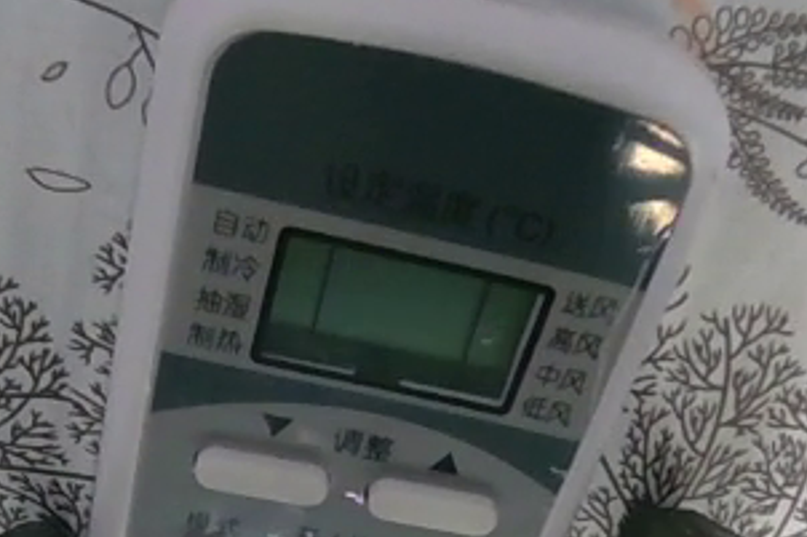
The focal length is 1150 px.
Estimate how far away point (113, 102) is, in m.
0.119
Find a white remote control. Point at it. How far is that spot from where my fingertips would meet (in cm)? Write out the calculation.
Where the fingertips would meet: pixel (352, 533), depth ≈ 14.9 cm
White remote control: pixel (423, 148), depth ≈ 10.5 cm
Forward = object depth - fingertip depth = 10.5 - 14.9 = -4.4 cm
Right of the fingertips ≈ 0.7 cm
Down from the fingertips ≈ -4.1 cm
Distance = √(forward² + right² + down²) = √((-4.4)² + 0.7² + (-4.1)²) = 6.1 cm
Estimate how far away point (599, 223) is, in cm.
11.0
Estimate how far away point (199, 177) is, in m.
0.106
